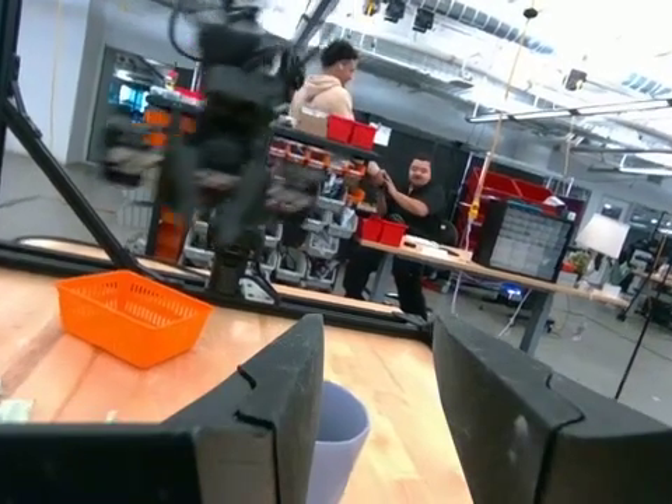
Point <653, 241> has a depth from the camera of 460 centimeters.
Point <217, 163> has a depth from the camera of 37 centimeters.
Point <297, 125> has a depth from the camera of 229 centimeters.
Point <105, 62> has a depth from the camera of 459 centimeters.
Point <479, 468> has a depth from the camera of 8 centimeters.
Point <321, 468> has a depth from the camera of 28 centimeters.
